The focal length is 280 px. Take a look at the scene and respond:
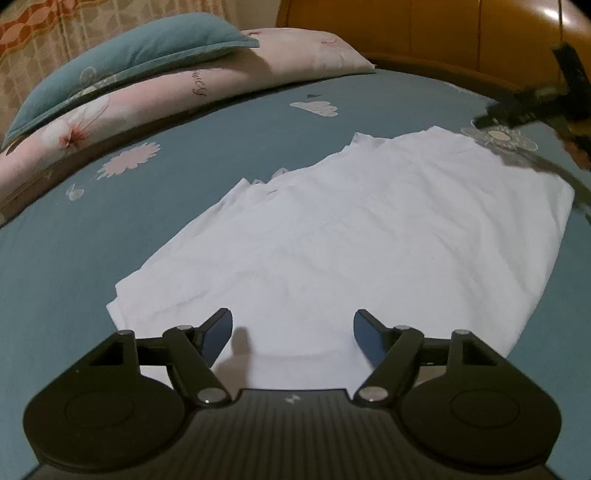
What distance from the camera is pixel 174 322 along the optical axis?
0.183 m

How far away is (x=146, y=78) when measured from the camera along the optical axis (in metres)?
0.508

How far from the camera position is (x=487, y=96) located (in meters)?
0.558

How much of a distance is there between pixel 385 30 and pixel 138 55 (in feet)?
2.714

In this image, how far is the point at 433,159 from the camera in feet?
0.983

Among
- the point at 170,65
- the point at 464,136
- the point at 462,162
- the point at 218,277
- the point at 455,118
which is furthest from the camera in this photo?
the point at 170,65

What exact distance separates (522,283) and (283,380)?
0.197m

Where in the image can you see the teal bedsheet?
(92, 236)

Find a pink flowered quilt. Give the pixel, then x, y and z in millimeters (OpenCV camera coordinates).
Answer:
(166,99), at (-296, -351, 529)

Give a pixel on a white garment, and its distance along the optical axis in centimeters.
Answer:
(351, 236), 22.0 centimeters

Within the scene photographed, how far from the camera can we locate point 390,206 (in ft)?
0.795

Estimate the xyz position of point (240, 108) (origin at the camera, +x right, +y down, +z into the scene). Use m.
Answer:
(-0.122, -0.329, 0.579)

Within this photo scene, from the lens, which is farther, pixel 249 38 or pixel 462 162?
pixel 249 38

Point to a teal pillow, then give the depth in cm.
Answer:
(129, 62), 45.7 cm

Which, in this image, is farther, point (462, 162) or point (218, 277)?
point (462, 162)

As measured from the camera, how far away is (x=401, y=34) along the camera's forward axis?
68.6 centimetres

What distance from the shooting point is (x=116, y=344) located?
0.263 ft

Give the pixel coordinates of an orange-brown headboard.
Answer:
(461,33)

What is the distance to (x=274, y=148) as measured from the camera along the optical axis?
0.382 m

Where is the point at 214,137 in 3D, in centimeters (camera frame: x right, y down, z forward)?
(-14.1, -20.2, 45.8)

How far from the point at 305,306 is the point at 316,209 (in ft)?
0.346

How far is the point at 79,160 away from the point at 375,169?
2.184 ft
